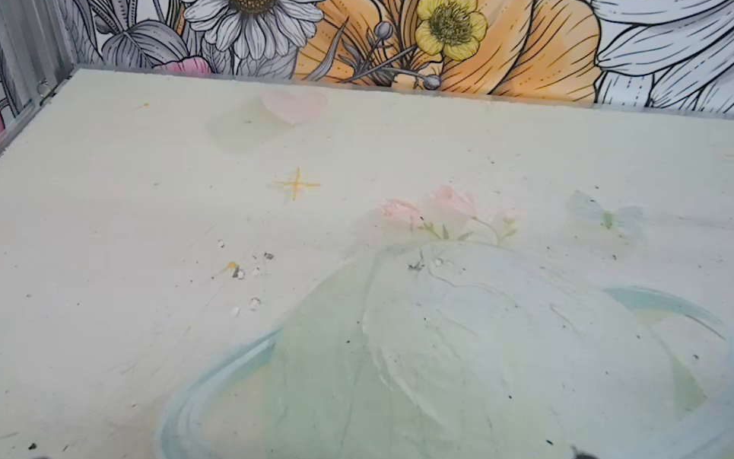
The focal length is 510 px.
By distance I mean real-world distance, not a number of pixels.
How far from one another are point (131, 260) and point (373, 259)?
133mm

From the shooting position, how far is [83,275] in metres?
0.261

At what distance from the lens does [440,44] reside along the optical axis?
0.447 metres

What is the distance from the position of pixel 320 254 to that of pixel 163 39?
0.286 meters

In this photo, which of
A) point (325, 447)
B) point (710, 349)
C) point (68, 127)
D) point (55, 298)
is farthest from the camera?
point (68, 127)

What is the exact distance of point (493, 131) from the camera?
39.9cm

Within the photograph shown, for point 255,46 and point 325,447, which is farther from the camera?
point 255,46

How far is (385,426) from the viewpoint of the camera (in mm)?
222

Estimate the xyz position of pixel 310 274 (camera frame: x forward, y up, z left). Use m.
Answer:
(0.278, -0.022, 0.032)

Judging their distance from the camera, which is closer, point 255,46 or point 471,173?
point 471,173

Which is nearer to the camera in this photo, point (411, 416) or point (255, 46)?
point (411, 416)

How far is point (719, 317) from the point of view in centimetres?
28.5

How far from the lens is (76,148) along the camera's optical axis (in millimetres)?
337

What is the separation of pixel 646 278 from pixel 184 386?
0.250 meters

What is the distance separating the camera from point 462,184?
34.8 centimetres

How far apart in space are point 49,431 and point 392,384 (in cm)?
14.5

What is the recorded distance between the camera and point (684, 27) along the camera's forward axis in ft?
1.432

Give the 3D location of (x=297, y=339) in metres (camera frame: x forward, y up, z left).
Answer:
(0.248, -0.049, 0.035)

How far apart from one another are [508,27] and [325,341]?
1.030 feet

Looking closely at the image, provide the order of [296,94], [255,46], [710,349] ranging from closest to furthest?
[710,349] → [296,94] → [255,46]

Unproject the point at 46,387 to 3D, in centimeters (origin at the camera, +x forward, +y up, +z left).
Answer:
(21.6, -6.5, 14.2)

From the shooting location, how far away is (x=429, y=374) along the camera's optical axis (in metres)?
0.241

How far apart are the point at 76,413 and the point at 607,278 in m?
0.272
